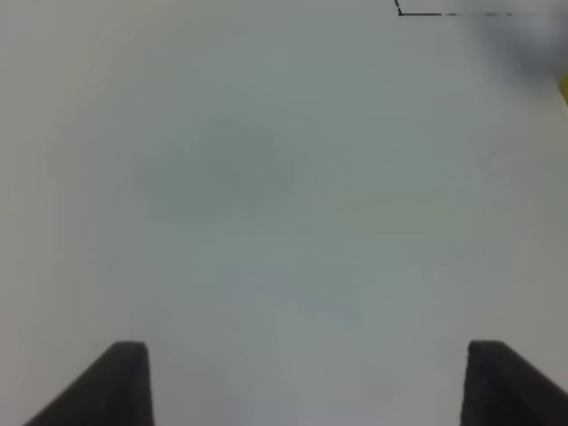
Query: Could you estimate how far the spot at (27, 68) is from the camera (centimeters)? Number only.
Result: 45
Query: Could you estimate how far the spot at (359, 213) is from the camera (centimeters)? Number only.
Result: 42
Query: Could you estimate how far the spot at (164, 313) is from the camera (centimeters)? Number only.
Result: 37
